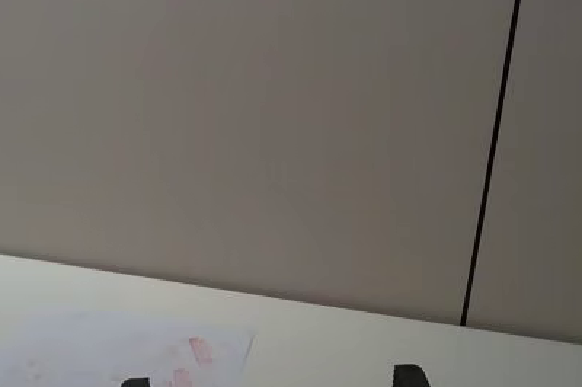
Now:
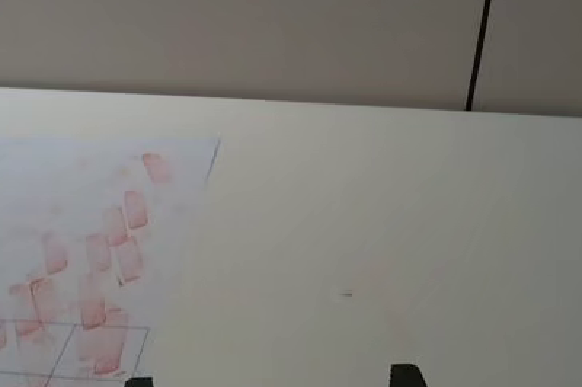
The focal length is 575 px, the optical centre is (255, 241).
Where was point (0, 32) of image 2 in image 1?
[84, 224]
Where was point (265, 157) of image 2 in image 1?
[292, 351]
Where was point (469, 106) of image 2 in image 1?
[463, 322]
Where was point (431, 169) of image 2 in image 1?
[429, 375]
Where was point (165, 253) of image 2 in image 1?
out of view
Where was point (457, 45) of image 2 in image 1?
[453, 274]
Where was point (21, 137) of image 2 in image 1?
[89, 311]
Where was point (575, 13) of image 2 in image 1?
[545, 261]
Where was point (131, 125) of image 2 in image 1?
[182, 311]
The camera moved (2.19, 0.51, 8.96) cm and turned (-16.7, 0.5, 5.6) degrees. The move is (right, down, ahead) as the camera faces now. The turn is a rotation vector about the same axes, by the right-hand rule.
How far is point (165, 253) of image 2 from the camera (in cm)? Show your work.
Match in image 1: out of view, so can't triangulate
Estimated depth: about 34.2 cm
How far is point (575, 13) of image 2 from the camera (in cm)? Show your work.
Match in image 1: (545, 261)
Lens distortion: small
With the camera's turn undone = (545, 261) rotated by (16.7, -0.5, -5.6) degrees = (543, 61)
Shift in y = 61 - 13 = 48 px
Pixels from centre = 61 - 241 = -180 px
Depth = (focal length * move down - pixels from centre * move ahead) / shift = (575 * 0.51 - (-180) * 8.96) / 48 = (293.25 - (-1612.8)) / 48 = 1906.05 / 48 = 39.7 cm
